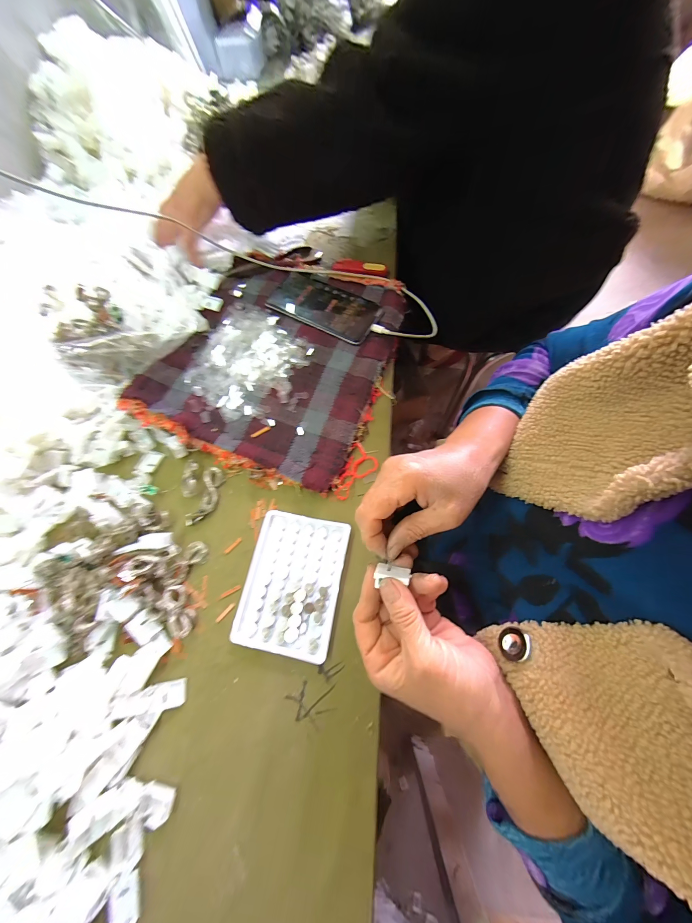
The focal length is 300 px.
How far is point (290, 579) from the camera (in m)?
0.300
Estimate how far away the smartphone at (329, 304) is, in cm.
42.8
